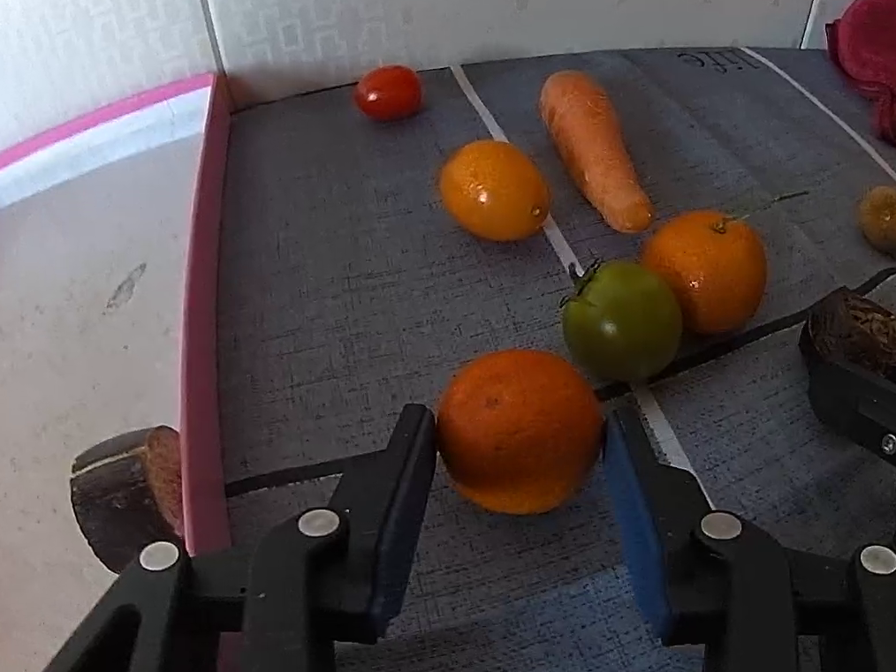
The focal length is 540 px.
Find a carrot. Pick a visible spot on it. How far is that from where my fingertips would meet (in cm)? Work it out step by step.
Where the fingertips would meet: at (516, 419), depth ≈ 13.1 cm
Carrot: at (592, 147), depth ≈ 19.8 cm
Forward = object depth − fingertip depth = 19.8 − 13.1 = 6.7 cm
Right of the fingertips ≈ 2.8 cm
Down from the fingertips ≈ -8.3 cm
Distance = √(forward² + right² + down²) = √(6.7² + 2.8² + (-8.3)²) = 11.0 cm
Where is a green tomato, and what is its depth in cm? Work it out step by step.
Position in the image: (622, 319)
Edges: (621, 259), (621, 381)
Apparent span = 381 − 259 = 122 px
Actual span ≈ 3.3 cm
Depth = focal length × actual span ÷ apparent span = 540 × 3.3 ÷ 122 = 14.6 cm
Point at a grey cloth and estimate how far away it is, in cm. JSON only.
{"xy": [343, 281], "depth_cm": 17.6}
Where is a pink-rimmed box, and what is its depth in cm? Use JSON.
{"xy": [201, 281], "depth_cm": 15.2}
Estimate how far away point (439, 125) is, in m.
0.242
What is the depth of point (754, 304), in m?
0.153
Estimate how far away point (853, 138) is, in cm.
25.4
